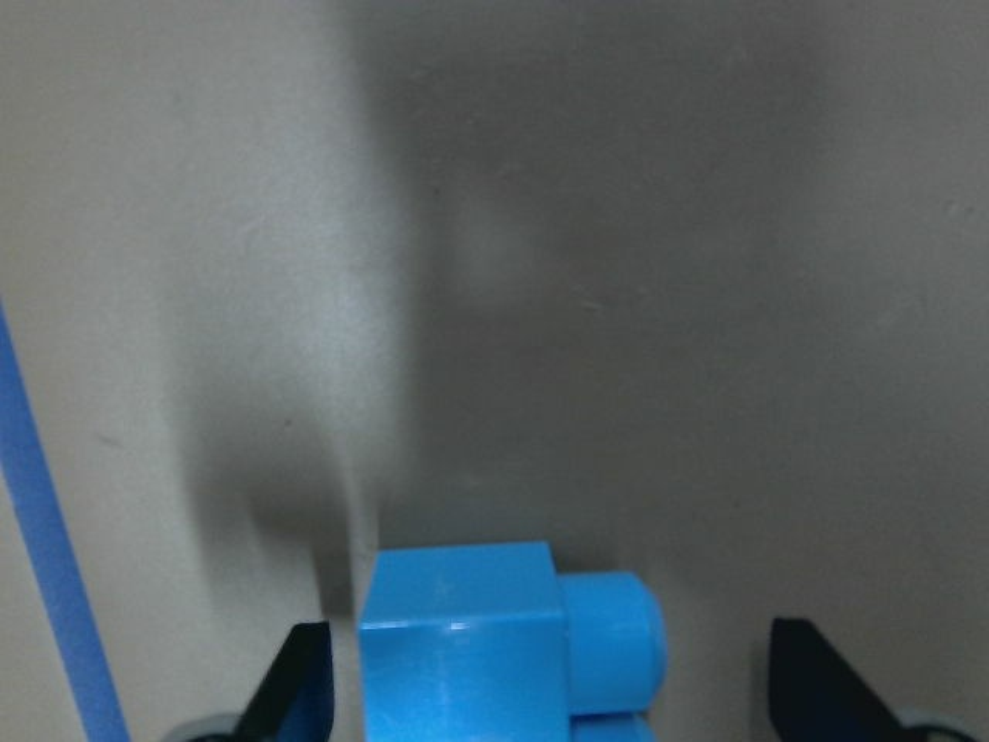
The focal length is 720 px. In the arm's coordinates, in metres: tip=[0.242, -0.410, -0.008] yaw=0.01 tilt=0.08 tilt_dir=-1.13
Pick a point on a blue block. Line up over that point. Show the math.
Blue block: at (486, 645)
Going straight down, the gripper lands at: (554, 630)
Gap right in the picture: about -0.015 m
Gap up in the picture: about 0.014 m (measured in the arm's xy plane; from this camera angle, the point appears below the landing spot)
Picture right, in the arm's axes = (cos(yaw), sin(yaw)) = (cos(0.01), sin(0.01)) = (1.000, 0.010)
Picture up, in the arm's axes = (-sin(yaw), cos(yaw)) = (-0.010, 1.000)
Move = gap right * picture right + gap up * picture up = -0.015 * (1.000, 0.010) + 0.014 * (-0.010, 1.000) = (-0.015, 0.014) m
Goal = tip + move = (0.242, -0.410) + (-0.015, 0.014) = (0.227, -0.396) m
Distance to move = sqrt((-0.015)^2 + 0.014^2) = 0.021 m
Lined up to begin with (within 0.02 m)? 0.021 >= 0.02, so no
